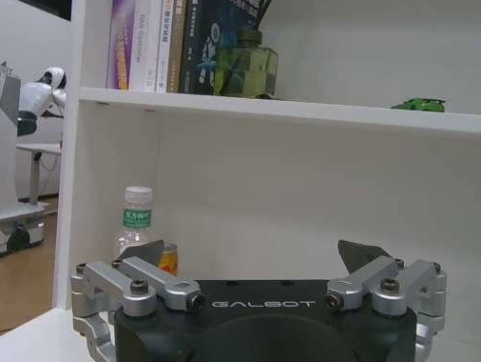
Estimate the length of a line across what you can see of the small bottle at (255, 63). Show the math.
Physical span ≈ 9.3 cm
Opposite edges: (217, 60), (276, 65)
Span in pixels = √((276 - 217)² + (65 - 60)²) = 59 px
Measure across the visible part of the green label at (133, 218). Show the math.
Physical span ≈ 3.8 cm
Opposite edges: (124, 218), (150, 219)
Span in pixels = √((150 - 124)² + (219 - 218)²) = 26 px
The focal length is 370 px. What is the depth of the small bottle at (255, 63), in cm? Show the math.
Depth = focal length × physical span / span in pixels = 370 × 9.3 / 59 = 58.3 cm
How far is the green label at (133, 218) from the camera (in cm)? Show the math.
Depth = focal length × physical span / span in pixels = 370 × 3.8 / 26 = 54.1 cm
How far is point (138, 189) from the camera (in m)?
0.553
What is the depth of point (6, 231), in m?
2.602
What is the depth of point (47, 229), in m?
3.296
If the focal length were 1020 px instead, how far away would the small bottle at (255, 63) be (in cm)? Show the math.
Depth = focal length × physical span / span in pixels = 1020 × 9.3 / 59 = 160.8 cm
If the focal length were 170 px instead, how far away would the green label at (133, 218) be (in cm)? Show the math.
Depth = focal length × physical span / span in pixels = 170 × 3.8 / 26 = 24.8 cm
